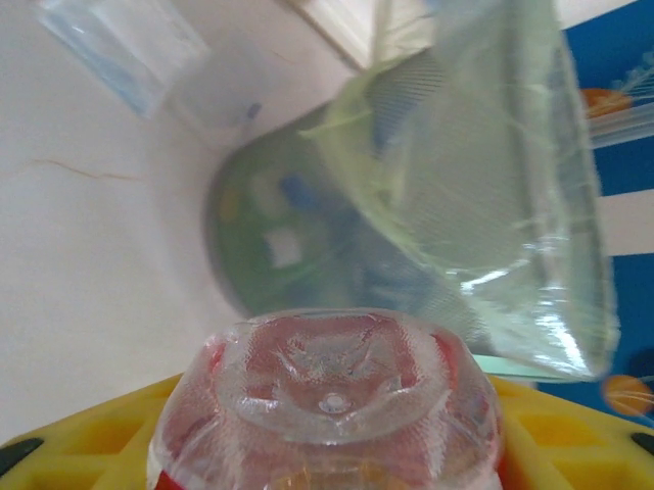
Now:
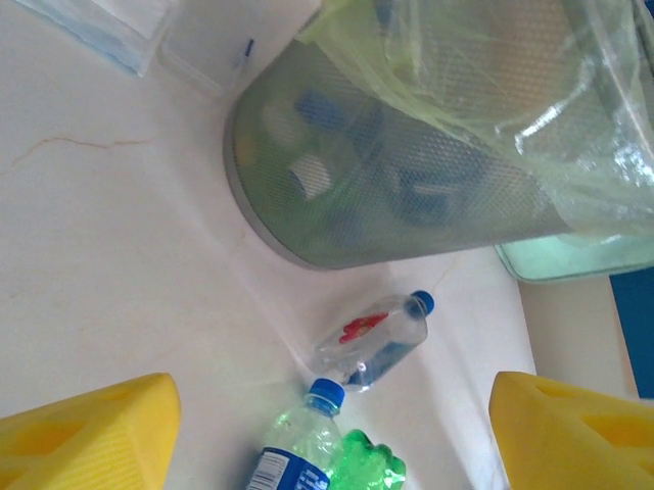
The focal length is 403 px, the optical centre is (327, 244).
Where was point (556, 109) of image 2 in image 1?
[500, 272]
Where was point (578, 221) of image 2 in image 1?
[508, 353]
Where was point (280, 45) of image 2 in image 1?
[283, 111]
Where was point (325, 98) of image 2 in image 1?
[312, 188]
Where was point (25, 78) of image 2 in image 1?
[33, 98]
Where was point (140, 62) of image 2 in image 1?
[148, 104]
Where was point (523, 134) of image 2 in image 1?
[473, 282]
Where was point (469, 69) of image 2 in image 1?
[439, 214]
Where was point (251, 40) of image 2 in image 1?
[256, 104]
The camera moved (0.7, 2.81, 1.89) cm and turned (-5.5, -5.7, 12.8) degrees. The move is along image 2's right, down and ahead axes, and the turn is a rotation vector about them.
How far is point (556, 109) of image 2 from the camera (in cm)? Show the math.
In image 1: (500, 272)
Lens distortion: small
Without the rotation = (500, 272) rotated by (5.5, 5.7, -12.8) degrees = (548, 188)
Parallax in y = 188 - 109 = 79 px
Pixels from centre = 188 - 244 = -56 px
Depth = (focal length · move down - pixels from centre · move ahead) / parallax = (403 · 2.81 - (-56) · 1.89) / 79 = (1132.43 - (-105.84)) / 79 = 1238.27 / 79 = 15.7 cm
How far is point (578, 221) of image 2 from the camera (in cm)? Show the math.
In image 1: (508, 353)
Lens distortion: small
Without the rotation = (508, 353) rotated by (5.5, 5.7, -12.8) degrees = (571, 269)
Parallax in y = 269 - 221 = 48 px
Pixels from centre = 269 - 244 = 25 px
Depth = (focal length · move down - pixels from centre · move ahead) / parallax = (403 · 2.81 - 25 · 1.89) / 48 = (1132.43 - 47.25) / 48 = 1085.18 / 48 = 22.6 cm
